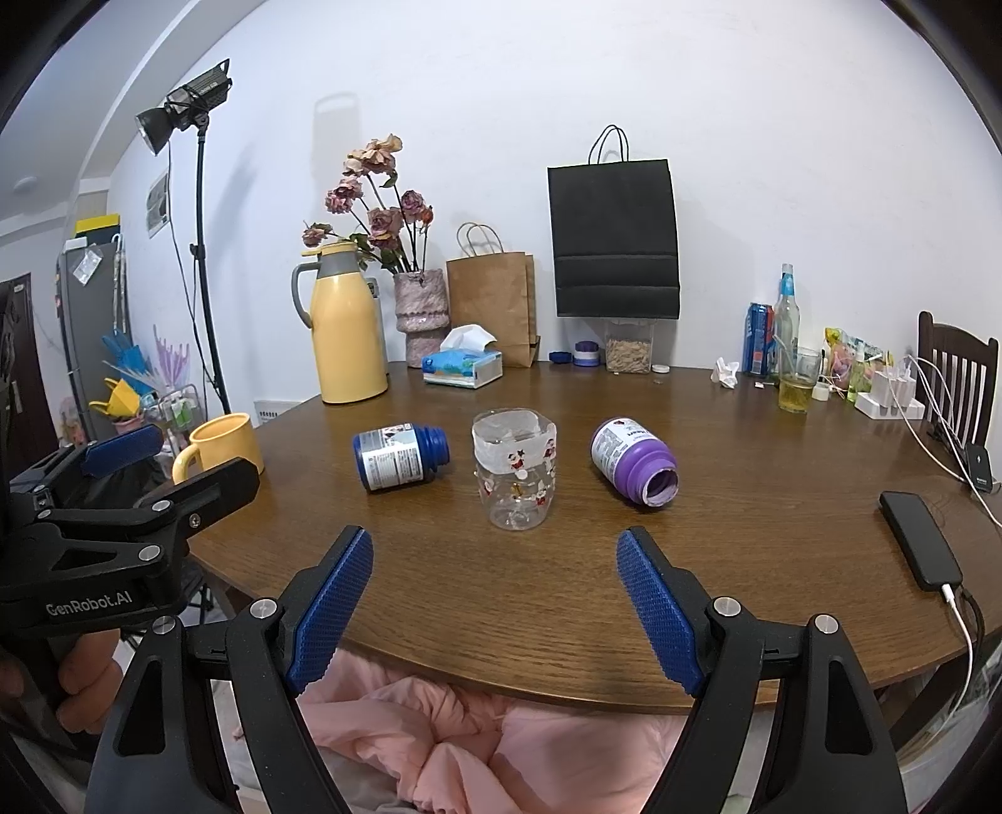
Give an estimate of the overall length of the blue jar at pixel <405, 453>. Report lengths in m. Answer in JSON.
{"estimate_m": 0.097}
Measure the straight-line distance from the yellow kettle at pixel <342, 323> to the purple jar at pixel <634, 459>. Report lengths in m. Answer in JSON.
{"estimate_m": 0.559}
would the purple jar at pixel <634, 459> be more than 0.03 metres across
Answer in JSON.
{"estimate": true}
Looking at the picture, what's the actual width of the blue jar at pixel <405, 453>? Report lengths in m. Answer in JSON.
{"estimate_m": 0.061}
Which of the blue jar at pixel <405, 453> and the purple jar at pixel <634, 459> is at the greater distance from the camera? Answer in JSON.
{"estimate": "blue jar"}
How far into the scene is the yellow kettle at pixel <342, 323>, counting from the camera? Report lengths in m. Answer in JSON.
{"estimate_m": 0.650}
